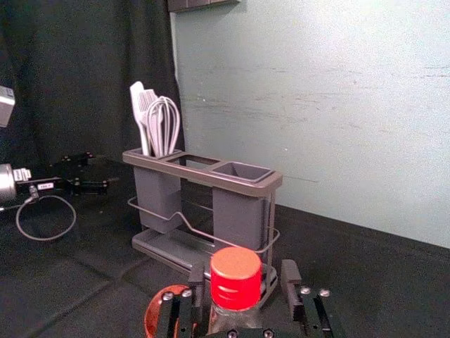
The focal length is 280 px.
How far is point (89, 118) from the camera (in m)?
0.887
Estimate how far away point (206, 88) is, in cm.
97.8
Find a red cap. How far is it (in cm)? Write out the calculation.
Pixel: (235, 278)
Opposite edges: (236, 247), (236, 311)
Apparent span = 311 - 247 = 64 px
Actual span: about 3.6 cm
Distance = focal length * actual span / apparent span = 280 * 3.6 / 64 = 15.8 cm
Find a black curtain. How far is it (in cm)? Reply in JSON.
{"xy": [85, 78], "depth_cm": 84.9}
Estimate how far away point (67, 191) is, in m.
0.456
